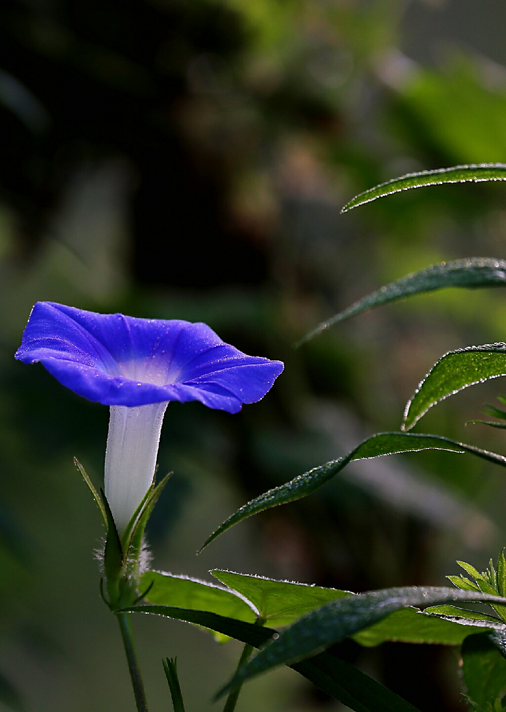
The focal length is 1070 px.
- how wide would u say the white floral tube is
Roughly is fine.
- Best guess: 9 mm.
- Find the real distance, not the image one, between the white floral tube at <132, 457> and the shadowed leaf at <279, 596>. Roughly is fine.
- Approximately 35 mm.
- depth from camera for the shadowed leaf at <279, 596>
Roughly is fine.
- Estimated at 166 mm.
